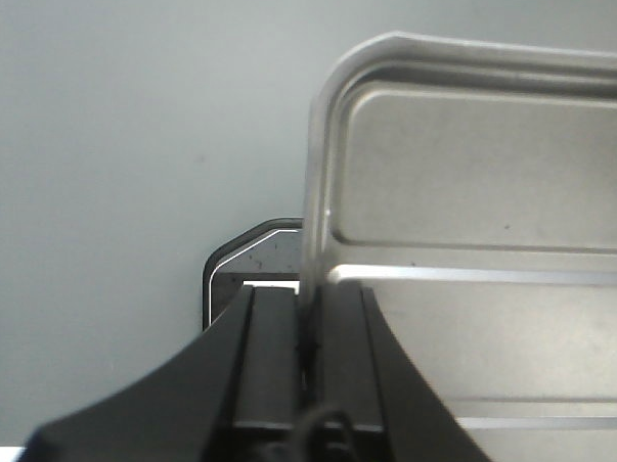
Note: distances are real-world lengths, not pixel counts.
[request] how far away is pixel [539, 200] from pixel [227, 133]
[reply] 0.854 metres
[request] Under 2 metres from the camera, pixel [227, 133]? (yes/no)
[reply] yes
[request] Say the depth of pixel [162, 5].
[reply] 0.819 metres
[request] Estimate the camera's range to pixel [387, 68].
[reply] 0.121 metres
[request] Pixel [306, 350] vs pixel [539, 200]: is the first one nearer the camera? (yes/no)
[reply] yes
